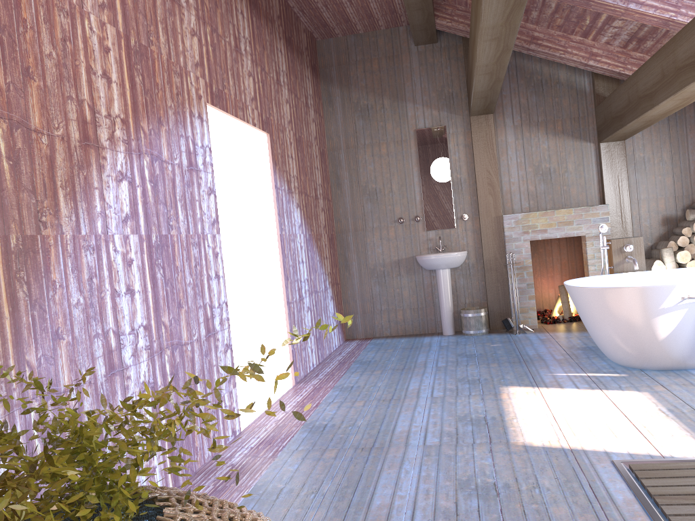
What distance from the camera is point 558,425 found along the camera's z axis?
3420 mm

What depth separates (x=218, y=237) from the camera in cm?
387

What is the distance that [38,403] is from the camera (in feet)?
7.10

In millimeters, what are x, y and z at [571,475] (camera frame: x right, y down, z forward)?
(1011, 971, 2722)

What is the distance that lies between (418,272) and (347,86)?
7.81 feet

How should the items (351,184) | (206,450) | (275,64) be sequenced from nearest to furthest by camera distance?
(206,450)
(275,64)
(351,184)

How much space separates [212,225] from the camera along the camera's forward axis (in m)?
3.79

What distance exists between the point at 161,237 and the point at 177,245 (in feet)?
0.58

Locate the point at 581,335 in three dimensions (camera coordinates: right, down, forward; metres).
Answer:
(2.36, 0.75, 6.05)

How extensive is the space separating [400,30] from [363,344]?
3694 mm

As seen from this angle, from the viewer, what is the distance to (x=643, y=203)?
263 inches

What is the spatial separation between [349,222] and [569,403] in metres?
3.97

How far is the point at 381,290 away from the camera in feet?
23.7

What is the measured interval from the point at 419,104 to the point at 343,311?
2.62 meters

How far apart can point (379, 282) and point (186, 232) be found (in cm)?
404

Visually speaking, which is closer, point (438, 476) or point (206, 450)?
point (438, 476)

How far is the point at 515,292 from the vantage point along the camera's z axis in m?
6.59

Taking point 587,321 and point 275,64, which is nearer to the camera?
point 587,321

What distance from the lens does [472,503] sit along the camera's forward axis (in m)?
2.54

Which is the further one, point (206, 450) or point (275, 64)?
point (275, 64)

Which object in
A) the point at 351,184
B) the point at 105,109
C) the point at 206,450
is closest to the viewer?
the point at 105,109

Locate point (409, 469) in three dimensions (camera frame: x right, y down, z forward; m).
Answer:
(0.31, 1.04, 2.98)

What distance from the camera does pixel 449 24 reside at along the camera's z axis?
630 centimetres
